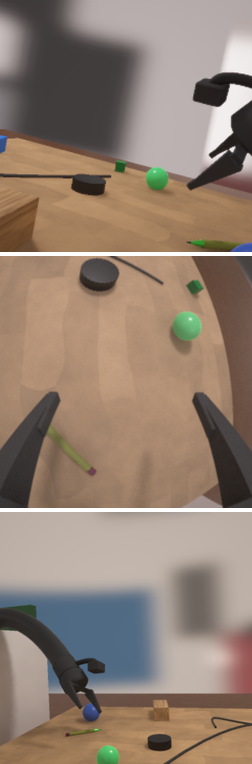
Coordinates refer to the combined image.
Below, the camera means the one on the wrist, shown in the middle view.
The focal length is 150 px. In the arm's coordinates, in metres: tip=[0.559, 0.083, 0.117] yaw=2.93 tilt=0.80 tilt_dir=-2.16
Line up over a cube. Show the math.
Cube: at (194, 287)
Where the gripper would land if lowered straight down: (102, 397)
Gap right in the image ≈ 0.162 m
Gap up in the image ≈ 0.203 m
Image right, in the arm's axes = (cos(yaw), sin(yaw)) = (cos(2.93), sin(2.93)) = (-0.978, 0.210)
Image up, in the arm's axes = (-sin(yaw), cos(yaw)) = (-0.210, -0.978)
Move = gap right × image right + gap up × image up = 0.162 × (-0.978, 0.210) + 0.203 × (-0.210, -0.978) = (-0.201, -0.165) m
Target = tip + move = (0.559, 0.083) + (-0.201, -0.165) = (0.358, -0.082) m
Length of the move = √((-0.201)² + (-0.165)²) = 0.260 m
Lined up before moving (within 0.02 m)? 0.260 ≥ 0.02, so no
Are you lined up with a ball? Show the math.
Ball: at (187, 325)
Where the gripper would land if lowered straight down: (102, 397)
Gap right in the image ≈ 0.100 m
Gap up in the image ≈ 0.091 m
Image right, in the arm's axes = (cos(yaw), sin(yaw)) = (cos(2.93), sin(2.93)) = (-0.978, 0.210)
Image up, in the arm's axes = (-sin(yaw), cos(yaw)) = (-0.210, -0.978)
Move = gap right × image right + gap up × image up = 0.100 × (-0.978, 0.210) + 0.091 × (-0.210, -0.978) = (-0.117, -0.068) m
Target = tip + move = (0.559, 0.083) + (-0.117, -0.068) = (0.442, 0.015) m
Length of the move = √((-0.117)² + (-0.068)²) = 0.135 m
Lined up (within 0.02 m)? 0.135 ≥ 0.02, so no
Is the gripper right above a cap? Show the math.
Cap: at (98, 274)
Where the gripper would land if lowered straight down: (102, 397)
Gap right in the image ≈ -0.016 m
Gap up in the image ≈ 0.153 m
Image right, in the arm's axes = (cos(yaw), sin(yaw)) = (cos(2.93), sin(2.93)) = (-0.978, 0.210)
Image up, in the arm's axes = (-sin(yaw), cos(yaw)) = (-0.210, -0.978)
Move = gap right × image right + gap up × image up = -0.016 × (-0.978, 0.210) + 0.153 × (-0.210, -0.978) = (-0.016, -0.153) m
Target = tip + move = (0.559, 0.083) + (-0.016, -0.153) = (0.543, -0.070) m
Length of the move = √((-0.016)² + (-0.153)²) = 0.154 m
Lined up (within 0.02 m)? 0.154 ≥ 0.02, so no
